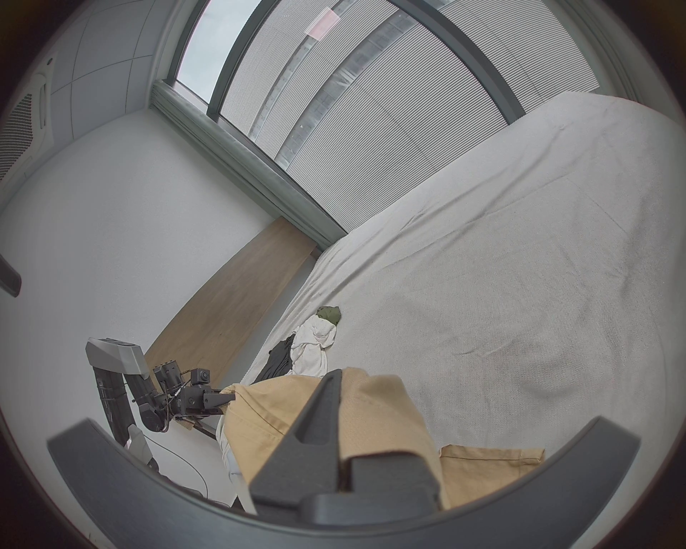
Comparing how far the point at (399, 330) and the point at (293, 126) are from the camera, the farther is the point at (293, 126).
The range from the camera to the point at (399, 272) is 48 cm.
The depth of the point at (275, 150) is 122 cm.
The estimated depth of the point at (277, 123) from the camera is 107 cm.
